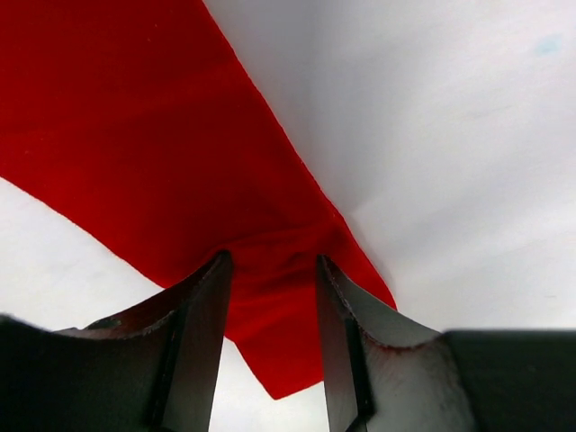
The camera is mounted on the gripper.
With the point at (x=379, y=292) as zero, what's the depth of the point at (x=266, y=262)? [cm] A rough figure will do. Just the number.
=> -3
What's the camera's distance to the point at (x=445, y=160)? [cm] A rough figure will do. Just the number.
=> 14
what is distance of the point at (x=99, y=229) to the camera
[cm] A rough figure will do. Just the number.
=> 13
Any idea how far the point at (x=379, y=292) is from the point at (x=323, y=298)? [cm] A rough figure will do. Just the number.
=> 8
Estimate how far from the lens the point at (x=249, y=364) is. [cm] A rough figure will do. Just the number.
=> 19
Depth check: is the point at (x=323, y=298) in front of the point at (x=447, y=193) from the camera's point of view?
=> Yes
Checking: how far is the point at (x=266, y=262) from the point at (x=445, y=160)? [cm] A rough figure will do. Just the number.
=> 9
